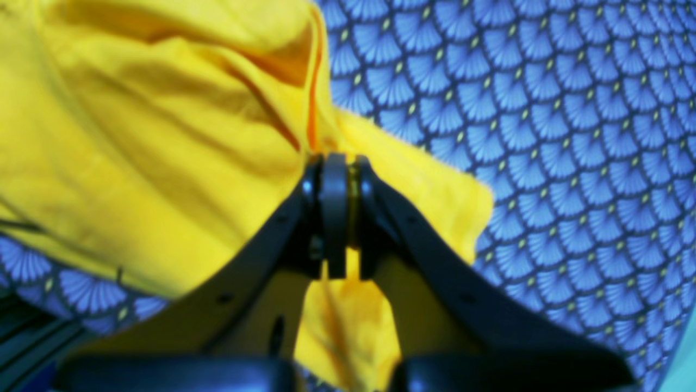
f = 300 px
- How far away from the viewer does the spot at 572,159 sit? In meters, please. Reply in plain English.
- From the lens, the spot at 572,159 is about 0.216 meters away.
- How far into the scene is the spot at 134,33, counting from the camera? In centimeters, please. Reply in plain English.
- Seen from the camera, the spot at 134,33 lies at a depth of 14.5 centimeters.
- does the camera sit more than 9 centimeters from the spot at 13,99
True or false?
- true
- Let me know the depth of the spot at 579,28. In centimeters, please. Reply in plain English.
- The camera sees the spot at 579,28 at a depth of 21.3 centimeters.
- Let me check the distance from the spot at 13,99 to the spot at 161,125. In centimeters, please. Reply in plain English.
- The estimated distance from the spot at 161,125 to the spot at 13,99 is 6.4 centimeters.
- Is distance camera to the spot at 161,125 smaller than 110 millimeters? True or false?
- false
